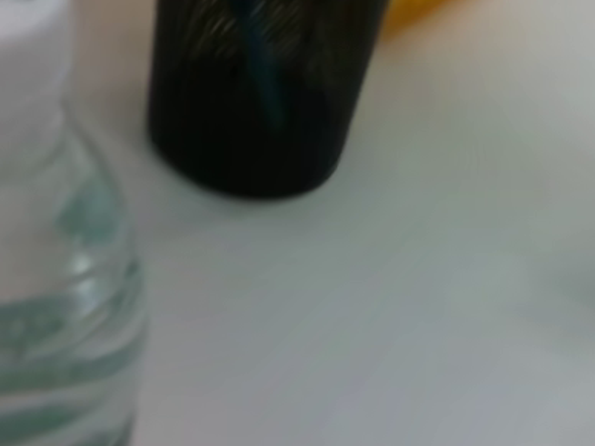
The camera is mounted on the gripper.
Operator: Identify the one closer to the camera: the spot at pixel <157, 379> or the spot at pixel <520, 270>.
Robot: The spot at pixel <157, 379>.
Operator: What is the true 3D distance from the spot at pixel <140, 374> to the spot at pixel <361, 28>?
Robot: Roughly 13.2 cm.
Operator: what depth is the spot at pixel <140, 374> at
Robot: Roughly 29.0 cm.
Operator: I want to know how far the spot at pixel <151, 281> is from the camera.
Robot: Roughly 31.8 cm.
